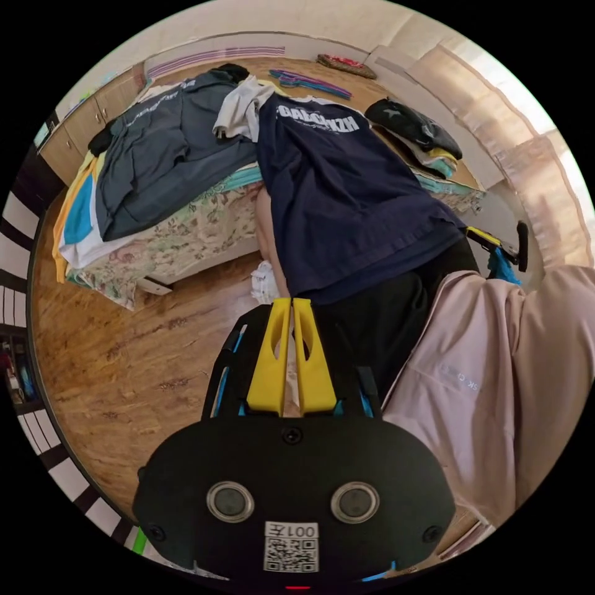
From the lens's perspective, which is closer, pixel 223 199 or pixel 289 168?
pixel 289 168

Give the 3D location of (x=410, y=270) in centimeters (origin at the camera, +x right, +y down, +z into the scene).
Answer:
(18.7, -5.2, 25.7)

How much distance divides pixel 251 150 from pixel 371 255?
1.077 ft

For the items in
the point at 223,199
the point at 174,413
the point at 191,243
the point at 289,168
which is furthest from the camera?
the point at 174,413

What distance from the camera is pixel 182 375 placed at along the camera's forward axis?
737mm

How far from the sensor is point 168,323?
0.754m

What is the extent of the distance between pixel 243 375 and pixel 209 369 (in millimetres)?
877

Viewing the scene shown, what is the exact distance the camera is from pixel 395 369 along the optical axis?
0.625 ft

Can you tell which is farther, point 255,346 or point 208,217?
point 208,217

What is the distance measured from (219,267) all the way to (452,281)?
36.74 inches

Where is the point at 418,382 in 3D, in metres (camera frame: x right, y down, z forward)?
(0.138, 0.095, 0.162)

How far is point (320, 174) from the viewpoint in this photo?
30.1cm

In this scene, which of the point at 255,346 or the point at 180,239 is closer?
the point at 255,346

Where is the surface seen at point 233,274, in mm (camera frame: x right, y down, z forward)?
(-342, -138, 857)

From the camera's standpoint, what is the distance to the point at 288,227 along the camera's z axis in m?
0.255

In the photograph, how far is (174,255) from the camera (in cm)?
42.9

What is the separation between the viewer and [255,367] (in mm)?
74

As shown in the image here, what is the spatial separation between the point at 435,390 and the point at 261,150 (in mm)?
482

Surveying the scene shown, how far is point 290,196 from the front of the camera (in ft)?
0.908

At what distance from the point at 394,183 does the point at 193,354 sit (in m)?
1.057

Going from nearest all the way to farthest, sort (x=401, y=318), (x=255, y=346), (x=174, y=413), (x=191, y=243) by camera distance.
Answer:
(x=255, y=346), (x=401, y=318), (x=191, y=243), (x=174, y=413)

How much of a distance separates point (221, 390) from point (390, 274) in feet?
0.806

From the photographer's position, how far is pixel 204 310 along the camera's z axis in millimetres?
802
